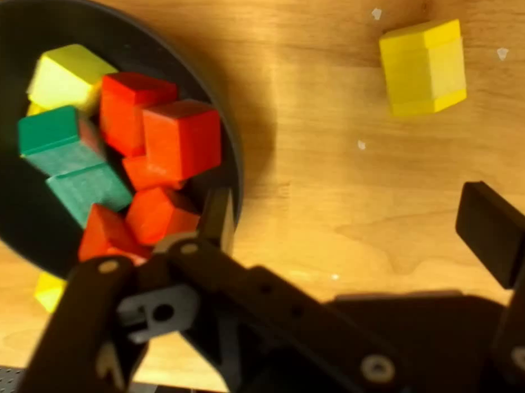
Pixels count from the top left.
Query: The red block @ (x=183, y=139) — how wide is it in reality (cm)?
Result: Close to 4 cm.
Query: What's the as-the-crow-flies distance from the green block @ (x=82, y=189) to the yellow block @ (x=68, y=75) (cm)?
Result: Just about 7 cm.
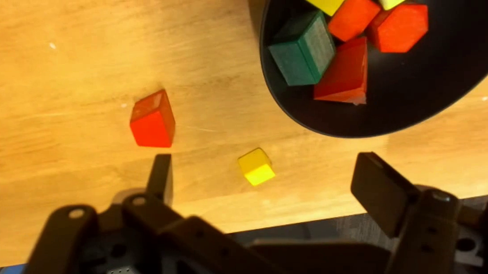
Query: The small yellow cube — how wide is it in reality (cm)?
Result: Close to 3 cm.
